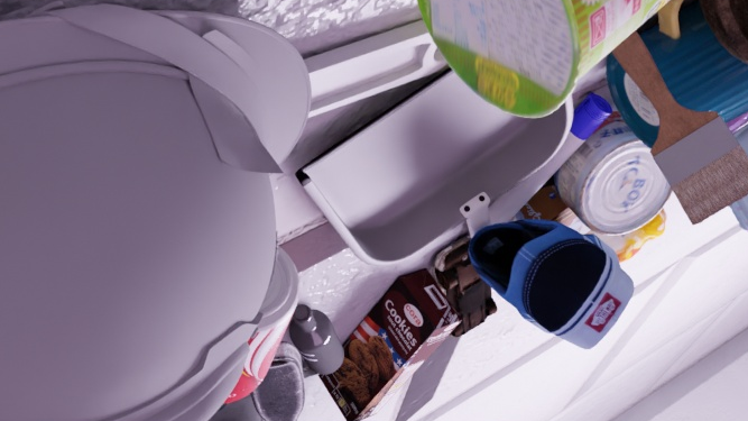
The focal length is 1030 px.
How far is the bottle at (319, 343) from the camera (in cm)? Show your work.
Edges: (298, 304), (332, 373)
Actual span ≈ 5.4 cm
Apparent span = sqrt((332 - 298)^2 + (373 - 304)^2) = 77 px
Depth = focal length * actual span / apparent span = 1030 * 5.4 / 77 = 72.2 cm
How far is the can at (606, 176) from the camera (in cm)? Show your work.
Edges: (580, 145), (653, 218)
Actual span ≈ 7.7 cm
Apparent span = sqrt((653 - 580)^2 + (218 - 145)^2) = 103 px
Depth = focal length * actual span / apparent span = 1030 * 7.7 / 103 = 77.0 cm
